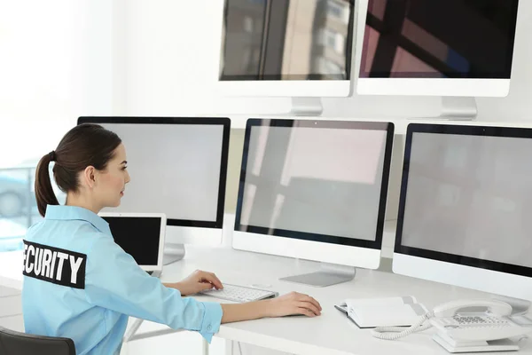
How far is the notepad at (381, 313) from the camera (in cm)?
166.4
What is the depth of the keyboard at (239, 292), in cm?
183.0
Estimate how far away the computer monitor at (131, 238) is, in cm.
207.6
